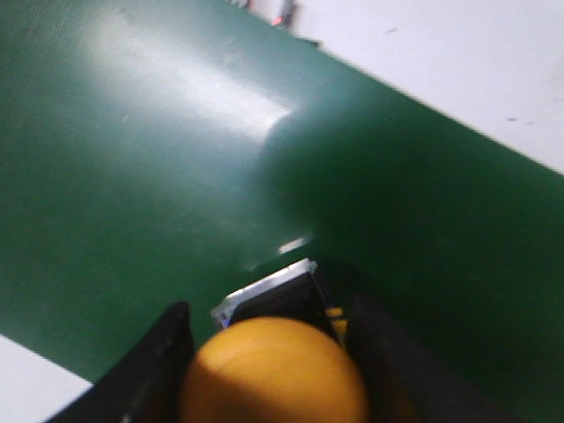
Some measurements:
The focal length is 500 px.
less depth (the spot at (321, 104) vs the spot at (444, 89)):
spot at (321, 104)
est. distance the spot at (28, 20) to the spot at (521, 380) (cm):
22
point-to-point distance the spot at (444, 89)–the spot at (97, 11) (cm):
15
the spot at (28, 20) depth (cm):
19
d(the spot at (321, 104), the spot at (238, 206)) (cm):
5
camera-to-spot at (521, 380) distance (cm):
18
the spot at (238, 206) depth value (cm):
19
